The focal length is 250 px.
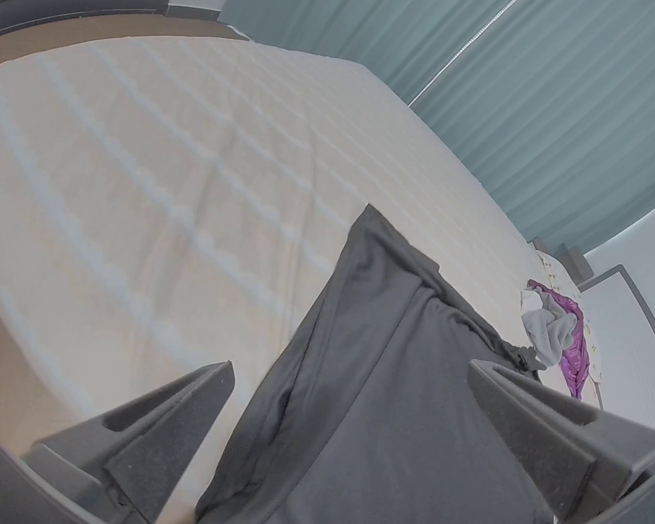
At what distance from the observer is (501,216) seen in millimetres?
1045

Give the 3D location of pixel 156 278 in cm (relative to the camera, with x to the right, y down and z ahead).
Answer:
(-12.8, 1.4, 17.3)

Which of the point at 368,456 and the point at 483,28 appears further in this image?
the point at 483,28

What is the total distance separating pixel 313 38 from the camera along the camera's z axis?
4.341 feet

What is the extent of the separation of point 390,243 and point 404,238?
2.06 inches

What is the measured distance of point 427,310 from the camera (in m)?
0.334

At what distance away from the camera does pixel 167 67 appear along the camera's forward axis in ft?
0.903

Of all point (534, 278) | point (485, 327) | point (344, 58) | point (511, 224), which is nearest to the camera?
point (485, 327)

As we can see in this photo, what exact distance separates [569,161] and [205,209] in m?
1.942

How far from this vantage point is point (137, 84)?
0.232 meters

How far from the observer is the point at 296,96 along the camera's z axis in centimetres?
44.4

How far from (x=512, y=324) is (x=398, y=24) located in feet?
5.420

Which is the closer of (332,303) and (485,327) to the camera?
(332,303)

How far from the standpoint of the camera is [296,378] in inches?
7.54

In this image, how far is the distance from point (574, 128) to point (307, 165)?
175.4 centimetres

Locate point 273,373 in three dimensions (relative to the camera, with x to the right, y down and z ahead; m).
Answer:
(-0.042, 0.085, 0.185)

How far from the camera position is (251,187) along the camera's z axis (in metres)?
0.268

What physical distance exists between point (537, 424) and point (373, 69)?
178.8cm

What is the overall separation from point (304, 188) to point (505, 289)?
1.935 ft

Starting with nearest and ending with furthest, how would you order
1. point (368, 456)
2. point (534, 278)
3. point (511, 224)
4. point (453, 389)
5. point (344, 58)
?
1. point (368, 456)
2. point (453, 389)
3. point (534, 278)
4. point (511, 224)
5. point (344, 58)

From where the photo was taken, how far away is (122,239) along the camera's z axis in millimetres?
168

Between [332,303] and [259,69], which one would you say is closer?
[332,303]

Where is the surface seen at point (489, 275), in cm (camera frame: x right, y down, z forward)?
(39.4, 3.8, 55.2)
